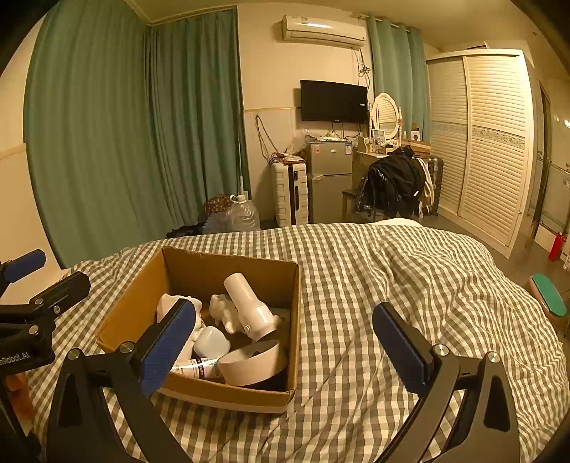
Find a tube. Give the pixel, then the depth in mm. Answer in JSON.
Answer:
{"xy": [193, 369], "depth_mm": 216}

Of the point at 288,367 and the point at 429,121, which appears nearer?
the point at 288,367

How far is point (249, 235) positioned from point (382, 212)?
106.4 centimetres

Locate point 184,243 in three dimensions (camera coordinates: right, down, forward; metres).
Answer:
(-0.268, 0.013, 0.541)

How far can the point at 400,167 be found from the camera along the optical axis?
1140mm

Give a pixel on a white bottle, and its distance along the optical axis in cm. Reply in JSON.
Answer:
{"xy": [247, 299], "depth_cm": 28.3}

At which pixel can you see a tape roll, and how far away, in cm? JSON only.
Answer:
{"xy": [249, 363], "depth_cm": 19.8}

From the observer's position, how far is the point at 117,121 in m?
1.041

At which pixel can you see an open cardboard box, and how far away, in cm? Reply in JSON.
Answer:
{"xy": [199, 271], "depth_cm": 31.6}

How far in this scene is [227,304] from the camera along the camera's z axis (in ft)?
0.981

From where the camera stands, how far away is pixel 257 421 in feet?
0.632

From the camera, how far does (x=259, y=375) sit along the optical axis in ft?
0.645

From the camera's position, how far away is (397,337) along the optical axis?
0.249 feet

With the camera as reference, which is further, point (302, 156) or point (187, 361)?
point (302, 156)

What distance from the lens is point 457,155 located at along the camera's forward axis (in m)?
1.783

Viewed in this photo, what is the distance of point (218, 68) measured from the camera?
1619mm

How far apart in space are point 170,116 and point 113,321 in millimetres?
2251

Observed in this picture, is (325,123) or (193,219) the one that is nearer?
(325,123)

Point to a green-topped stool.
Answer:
(548, 296)

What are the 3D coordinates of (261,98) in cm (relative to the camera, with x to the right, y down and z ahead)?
(-23.2, -136.4, 182.6)

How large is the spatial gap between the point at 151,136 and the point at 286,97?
1.392 m

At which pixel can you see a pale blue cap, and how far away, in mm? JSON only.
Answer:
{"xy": [210, 344], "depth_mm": 256}

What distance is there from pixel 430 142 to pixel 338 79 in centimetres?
142.1
